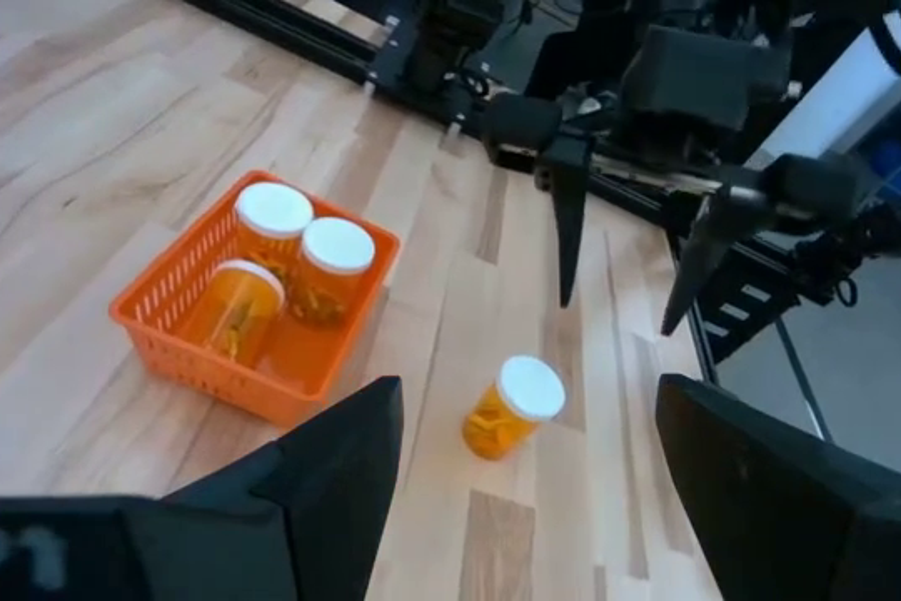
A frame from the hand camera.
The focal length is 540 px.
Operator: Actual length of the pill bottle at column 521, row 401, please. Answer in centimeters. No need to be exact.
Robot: Looks like 8 cm.
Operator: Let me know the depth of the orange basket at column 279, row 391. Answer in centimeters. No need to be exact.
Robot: Its depth is about 28 cm.
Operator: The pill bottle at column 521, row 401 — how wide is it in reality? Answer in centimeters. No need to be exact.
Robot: Maybe 4 cm.
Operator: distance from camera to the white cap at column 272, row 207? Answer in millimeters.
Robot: Roughly 336 mm.
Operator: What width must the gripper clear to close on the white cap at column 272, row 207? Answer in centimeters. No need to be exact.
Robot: 4 cm or so.
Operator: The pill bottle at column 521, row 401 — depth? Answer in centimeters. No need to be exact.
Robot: 33 cm from the camera.
